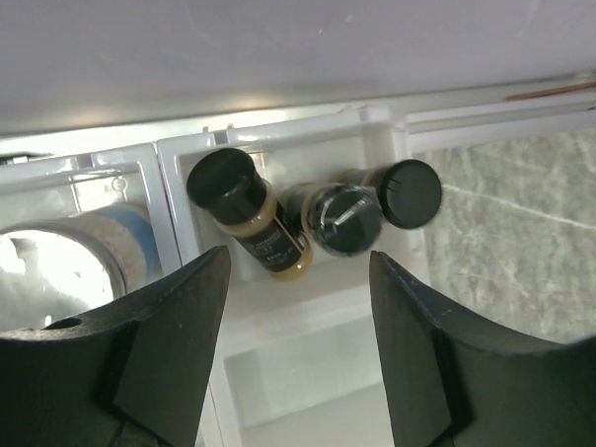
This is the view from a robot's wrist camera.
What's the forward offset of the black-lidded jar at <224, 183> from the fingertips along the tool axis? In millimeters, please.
roughly 56 millimeters
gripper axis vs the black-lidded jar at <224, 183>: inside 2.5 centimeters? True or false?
false
